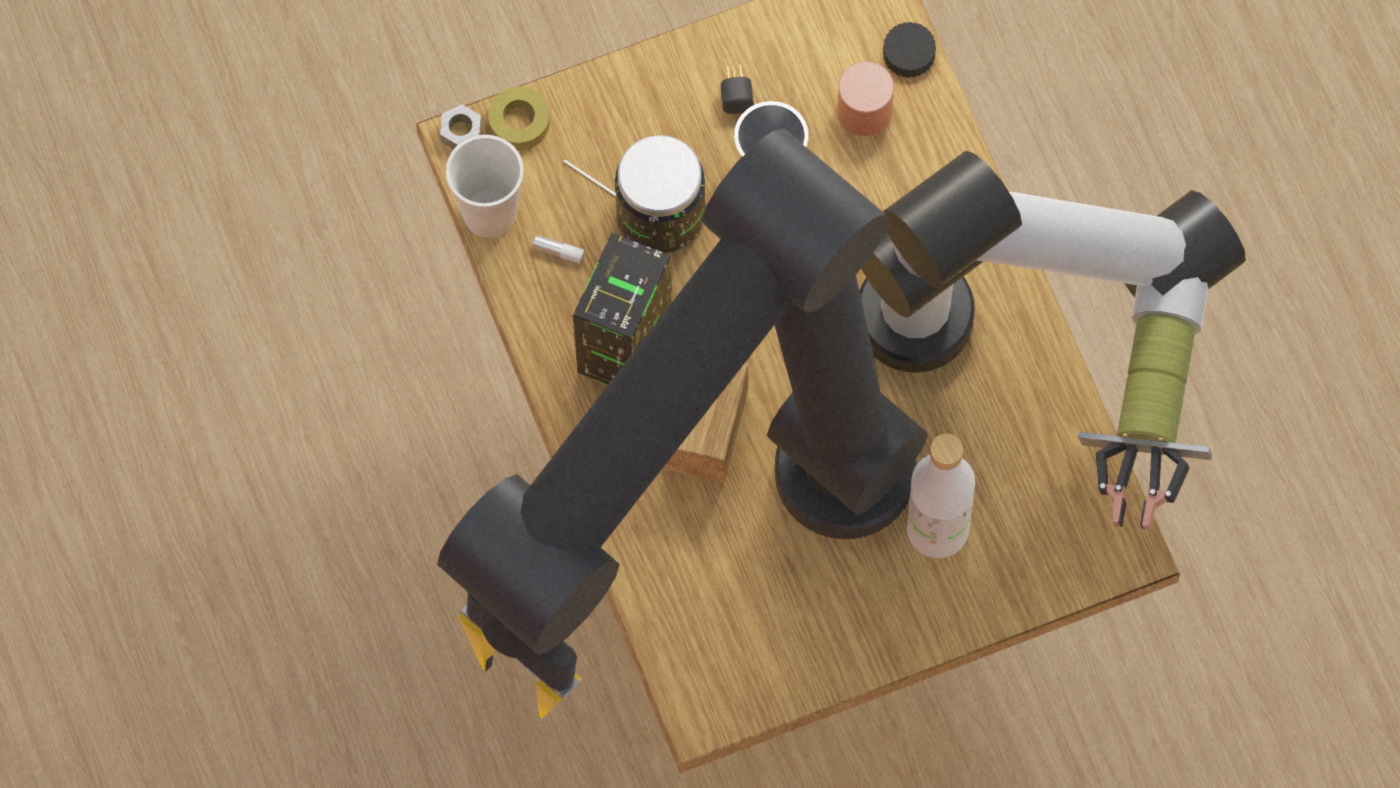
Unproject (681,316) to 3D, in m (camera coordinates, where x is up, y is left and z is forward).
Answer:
(0.064, 0.015, 4.270)

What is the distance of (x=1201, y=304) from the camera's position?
4958 mm

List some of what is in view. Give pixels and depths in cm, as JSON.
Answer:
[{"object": "bottle", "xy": [941, 499], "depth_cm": 487.3}, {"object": "battery", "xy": [558, 249], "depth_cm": 511.5}]

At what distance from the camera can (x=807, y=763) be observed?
5576 mm

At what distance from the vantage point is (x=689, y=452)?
196.23 inches

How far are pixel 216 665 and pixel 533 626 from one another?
4.460 ft

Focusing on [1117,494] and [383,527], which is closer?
[1117,494]

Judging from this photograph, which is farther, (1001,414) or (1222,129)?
(1222,129)

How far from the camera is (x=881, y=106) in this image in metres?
5.114

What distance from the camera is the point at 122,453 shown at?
18.713 feet

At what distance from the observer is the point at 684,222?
16.616ft

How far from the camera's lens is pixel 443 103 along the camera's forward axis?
584.6cm

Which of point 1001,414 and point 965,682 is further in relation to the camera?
point 965,682

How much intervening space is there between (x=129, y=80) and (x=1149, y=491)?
1.500 m

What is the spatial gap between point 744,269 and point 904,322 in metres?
0.799

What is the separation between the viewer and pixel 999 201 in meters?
4.745

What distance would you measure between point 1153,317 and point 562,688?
0.787m

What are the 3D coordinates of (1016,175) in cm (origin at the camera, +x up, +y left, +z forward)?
(24.5, -35.5, 581.1)
